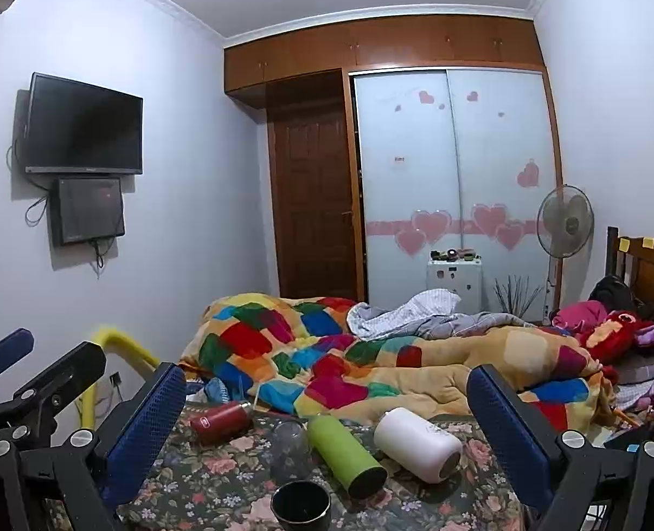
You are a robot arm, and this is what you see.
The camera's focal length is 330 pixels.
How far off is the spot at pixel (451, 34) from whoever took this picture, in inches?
Around 75.3 inches
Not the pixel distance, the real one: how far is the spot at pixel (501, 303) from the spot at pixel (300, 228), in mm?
Around 1909 millimetres
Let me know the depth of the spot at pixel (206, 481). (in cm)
Around 45.2 centimetres
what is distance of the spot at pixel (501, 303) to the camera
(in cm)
Around 216.5 centimetres
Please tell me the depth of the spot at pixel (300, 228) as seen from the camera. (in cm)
Around 316.7 centimetres
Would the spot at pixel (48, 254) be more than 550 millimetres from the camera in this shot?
Yes
